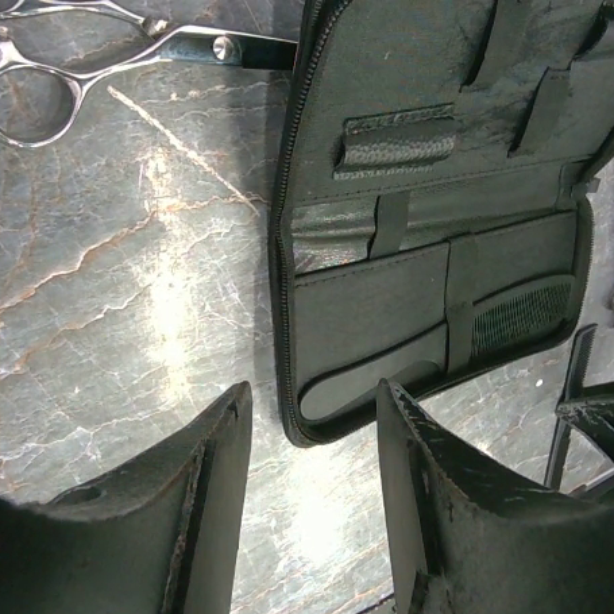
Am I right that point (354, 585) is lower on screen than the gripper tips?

Yes

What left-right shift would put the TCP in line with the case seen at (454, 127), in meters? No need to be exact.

Right by 0.06 m

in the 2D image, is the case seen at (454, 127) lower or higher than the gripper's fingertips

Higher

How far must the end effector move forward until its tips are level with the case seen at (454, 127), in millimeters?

120 mm

